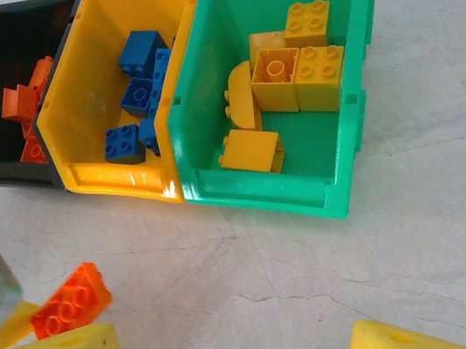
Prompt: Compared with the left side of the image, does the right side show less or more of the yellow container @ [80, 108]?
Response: less

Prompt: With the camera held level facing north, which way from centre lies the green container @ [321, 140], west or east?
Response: east

